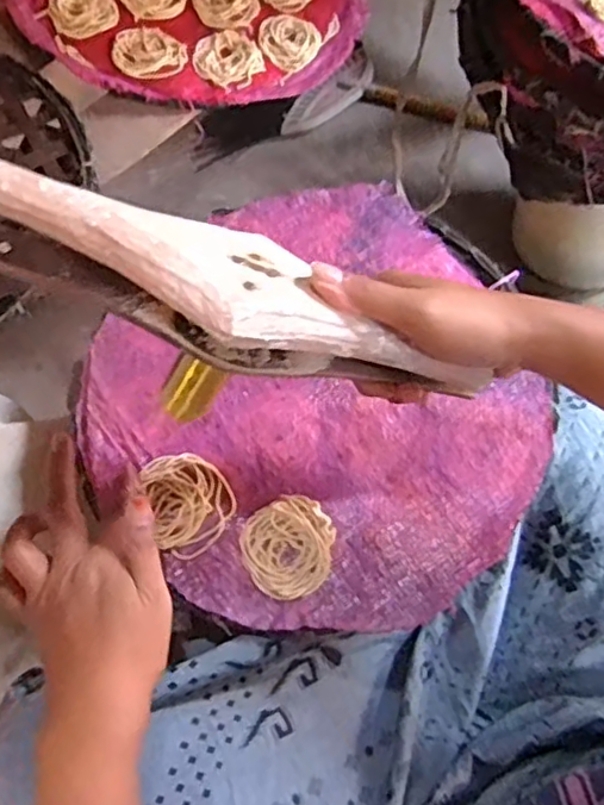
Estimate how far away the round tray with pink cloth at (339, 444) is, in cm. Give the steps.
Opposite edges: (212, 219), (508, 549)
Actual size ≈ 33.2 cm
Apparent size = √((508 - 212)² + (549 - 219)²) = 443 px
Focal length ≈ 730 px
Distance = focal length · actual size / apparent size = 730 · 33.2 / 443 = 54.7 cm
